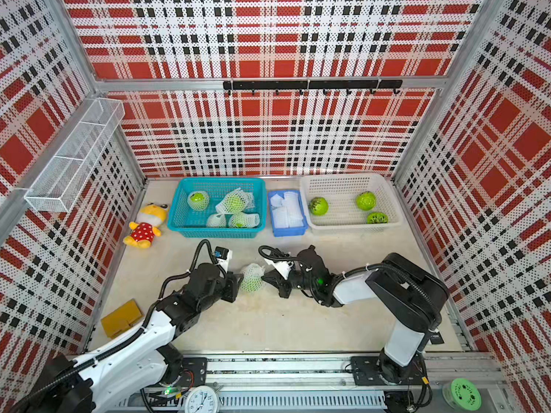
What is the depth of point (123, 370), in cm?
48.6
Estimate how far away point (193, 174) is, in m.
1.279
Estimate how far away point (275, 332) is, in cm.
82.0
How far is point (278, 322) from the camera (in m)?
0.838
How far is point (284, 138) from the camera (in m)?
1.133
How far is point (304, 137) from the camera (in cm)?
112.4
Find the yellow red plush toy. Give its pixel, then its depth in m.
(152, 216), 1.034 m
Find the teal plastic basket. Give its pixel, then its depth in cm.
(221, 207), 99.7 cm
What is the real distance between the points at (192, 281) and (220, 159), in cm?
70.5
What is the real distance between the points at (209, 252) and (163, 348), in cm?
25.5
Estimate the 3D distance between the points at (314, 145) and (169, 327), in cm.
90.2
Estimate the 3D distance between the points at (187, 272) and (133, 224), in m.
0.497
